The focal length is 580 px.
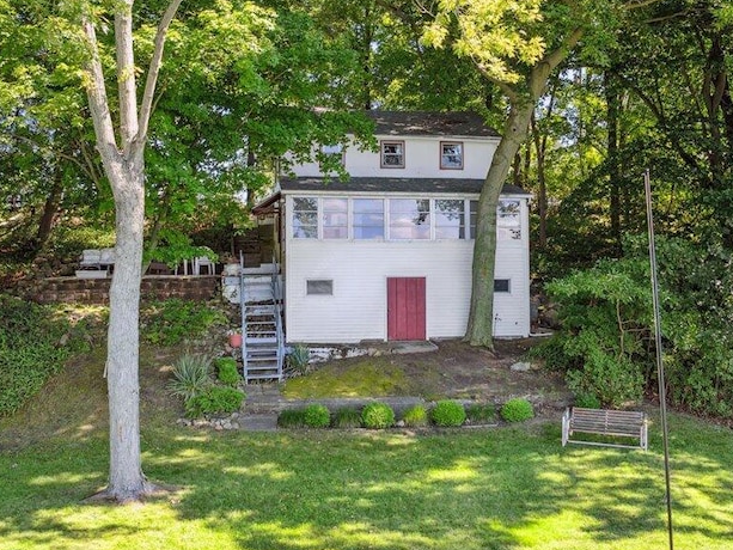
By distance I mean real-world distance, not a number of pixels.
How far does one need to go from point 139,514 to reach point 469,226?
11488 millimetres

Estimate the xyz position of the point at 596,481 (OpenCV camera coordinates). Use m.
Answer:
(3.51, 3.16, 8.83)

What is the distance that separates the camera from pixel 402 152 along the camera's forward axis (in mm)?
17196

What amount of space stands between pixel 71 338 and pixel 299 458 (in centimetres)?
743

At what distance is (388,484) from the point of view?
8.57 m

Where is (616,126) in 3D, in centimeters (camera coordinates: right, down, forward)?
(992, -591, 2300)

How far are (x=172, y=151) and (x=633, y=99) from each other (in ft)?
59.3

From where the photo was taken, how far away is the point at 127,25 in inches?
320

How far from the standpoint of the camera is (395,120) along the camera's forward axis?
58.3 feet

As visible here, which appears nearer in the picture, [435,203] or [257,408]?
[257,408]

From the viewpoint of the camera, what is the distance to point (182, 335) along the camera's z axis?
47.8 feet

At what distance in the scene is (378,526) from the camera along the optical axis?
23.7 feet

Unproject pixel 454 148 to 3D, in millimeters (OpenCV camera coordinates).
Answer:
(2682, -3821, 17542)

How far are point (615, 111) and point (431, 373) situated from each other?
46.0 feet

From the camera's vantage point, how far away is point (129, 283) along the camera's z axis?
26.8ft

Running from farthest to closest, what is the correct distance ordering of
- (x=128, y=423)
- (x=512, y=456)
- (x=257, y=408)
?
(x=257, y=408), (x=512, y=456), (x=128, y=423)

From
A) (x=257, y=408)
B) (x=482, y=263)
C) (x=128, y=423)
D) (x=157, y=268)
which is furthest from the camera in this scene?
(x=157, y=268)

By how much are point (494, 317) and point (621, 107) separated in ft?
38.3

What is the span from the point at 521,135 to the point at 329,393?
856 cm

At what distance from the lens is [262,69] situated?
41.5 ft

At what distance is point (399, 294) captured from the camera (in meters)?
15.9

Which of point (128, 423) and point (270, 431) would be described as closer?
point (128, 423)
